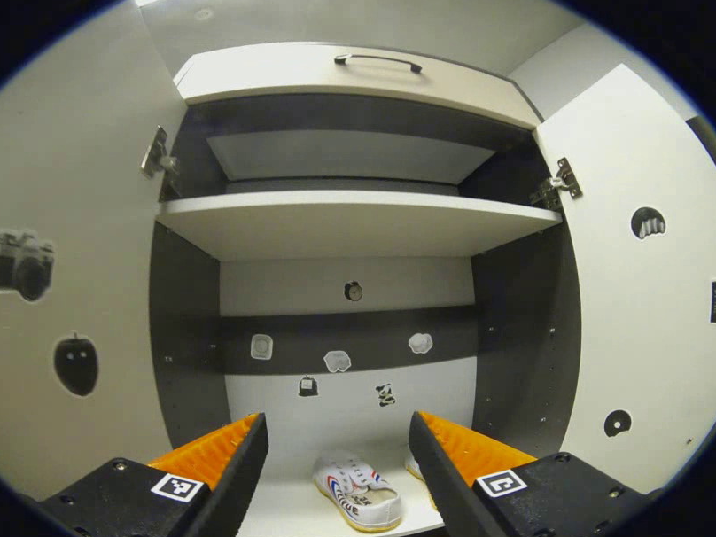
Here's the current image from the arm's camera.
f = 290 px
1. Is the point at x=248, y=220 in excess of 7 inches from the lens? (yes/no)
yes
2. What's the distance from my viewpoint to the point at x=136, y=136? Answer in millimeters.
Looks like 152 millimeters.
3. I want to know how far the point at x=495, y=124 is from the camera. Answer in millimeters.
I'd estimate 327 millimeters.
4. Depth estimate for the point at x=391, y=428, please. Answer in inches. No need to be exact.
Its depth is about 18 inches.
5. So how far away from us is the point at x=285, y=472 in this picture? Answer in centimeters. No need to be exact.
Roughly 37 centimeters.
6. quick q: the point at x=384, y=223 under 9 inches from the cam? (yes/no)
no
